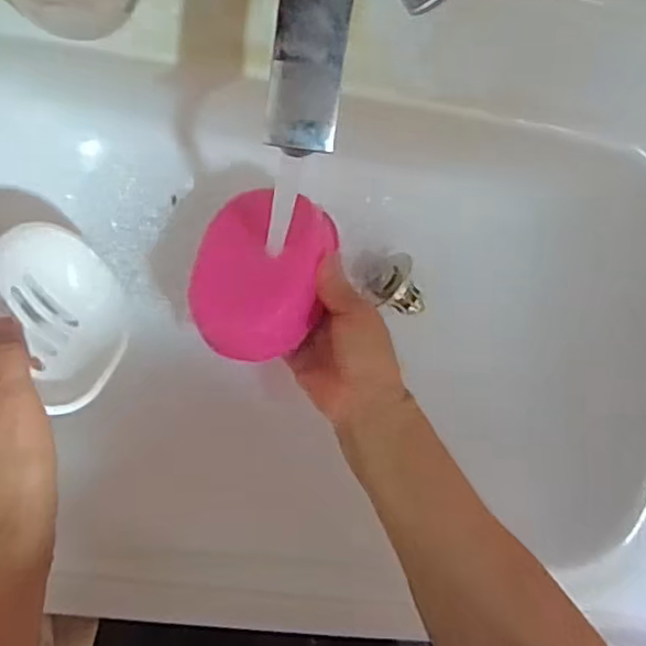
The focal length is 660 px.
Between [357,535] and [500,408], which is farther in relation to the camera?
[500,408]

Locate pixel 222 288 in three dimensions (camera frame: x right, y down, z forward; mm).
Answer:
(-72, -24, 476)

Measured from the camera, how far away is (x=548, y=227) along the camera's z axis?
53.5cm

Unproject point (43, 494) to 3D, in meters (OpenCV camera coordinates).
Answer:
(-0.155, 0.095, 0.368)

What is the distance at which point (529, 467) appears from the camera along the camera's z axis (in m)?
0.551

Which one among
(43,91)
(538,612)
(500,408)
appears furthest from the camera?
(500,408)

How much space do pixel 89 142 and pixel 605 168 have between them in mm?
410

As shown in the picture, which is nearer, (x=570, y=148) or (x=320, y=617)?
(x=320, y=617)

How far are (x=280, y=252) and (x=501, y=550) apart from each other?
247mm

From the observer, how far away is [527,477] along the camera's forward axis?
551 mm

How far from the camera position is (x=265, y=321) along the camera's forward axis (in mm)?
479

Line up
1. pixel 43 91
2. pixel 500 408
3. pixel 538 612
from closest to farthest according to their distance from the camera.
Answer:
pixel 538 612, pixel 43 91, pixel 500 408

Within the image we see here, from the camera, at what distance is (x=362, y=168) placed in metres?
0.588

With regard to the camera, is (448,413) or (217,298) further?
(448,413)

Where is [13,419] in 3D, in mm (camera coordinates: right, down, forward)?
(-169, 53, 364)

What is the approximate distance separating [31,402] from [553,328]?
39.4 cm

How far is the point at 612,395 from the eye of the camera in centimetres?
51.6

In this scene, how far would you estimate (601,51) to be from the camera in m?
0.494

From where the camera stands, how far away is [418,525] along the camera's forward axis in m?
0.393

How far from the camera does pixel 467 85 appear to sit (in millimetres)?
541

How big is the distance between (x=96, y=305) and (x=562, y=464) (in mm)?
387

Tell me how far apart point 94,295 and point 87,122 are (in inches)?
5.97

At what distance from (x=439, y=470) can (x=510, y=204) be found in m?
0.248
